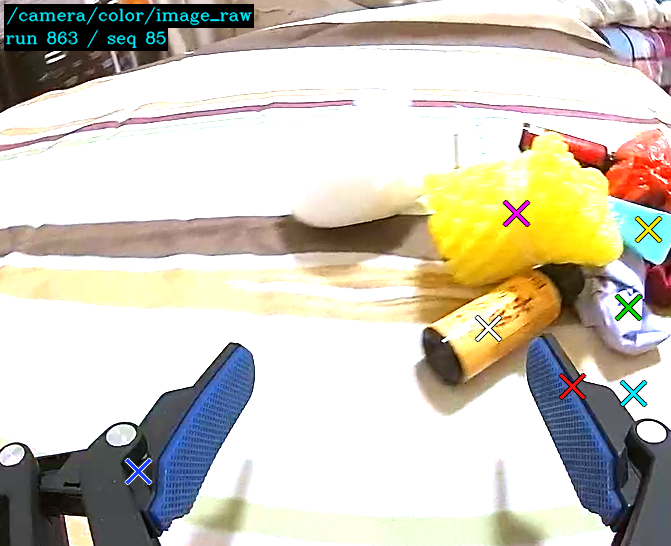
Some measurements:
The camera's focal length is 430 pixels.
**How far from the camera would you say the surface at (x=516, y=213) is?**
about 0.140 m

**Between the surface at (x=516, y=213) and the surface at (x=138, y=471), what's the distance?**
about 0.137 m

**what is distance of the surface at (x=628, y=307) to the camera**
about 0.138 m

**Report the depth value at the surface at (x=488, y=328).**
about 0.137 m

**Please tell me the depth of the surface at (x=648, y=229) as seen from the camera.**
about 0.143 m

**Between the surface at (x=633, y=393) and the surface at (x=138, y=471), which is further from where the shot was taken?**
the surface at (x=633, y=393)

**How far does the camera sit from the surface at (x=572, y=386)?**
about 0.086 m

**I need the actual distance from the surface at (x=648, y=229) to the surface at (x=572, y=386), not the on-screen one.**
about 0.104 m

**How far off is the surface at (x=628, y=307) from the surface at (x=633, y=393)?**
about 0.034 m

